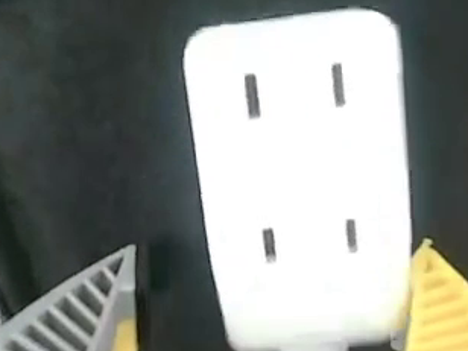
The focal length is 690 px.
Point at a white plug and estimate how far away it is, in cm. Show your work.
Position in the image: (295, 98)
Edge pixels: (204, 210), (407, 183)
Size in pixels = √((407 − 204)² + (210 − 183)²) = 205 px
True size ≈ 3.1 cm
Distance = focal length × true size / size in pixels = 690 × 3.1 / 205 = 10.4 cm
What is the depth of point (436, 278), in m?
0.11
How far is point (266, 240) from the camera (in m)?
0.10
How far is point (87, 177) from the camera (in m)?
0.12
